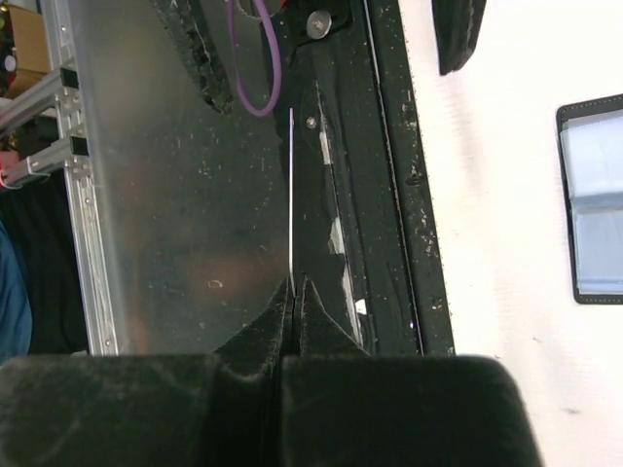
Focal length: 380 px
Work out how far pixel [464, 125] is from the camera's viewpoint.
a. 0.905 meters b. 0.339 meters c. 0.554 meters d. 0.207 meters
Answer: b
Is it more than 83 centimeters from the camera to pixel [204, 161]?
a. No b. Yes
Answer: a
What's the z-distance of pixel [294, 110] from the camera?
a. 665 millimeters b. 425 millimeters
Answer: b
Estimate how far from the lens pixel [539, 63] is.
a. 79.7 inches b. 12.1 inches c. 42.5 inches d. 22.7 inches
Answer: b
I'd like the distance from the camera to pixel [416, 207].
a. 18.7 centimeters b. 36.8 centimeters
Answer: b
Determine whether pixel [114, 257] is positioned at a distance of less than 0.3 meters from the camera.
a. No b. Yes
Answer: a
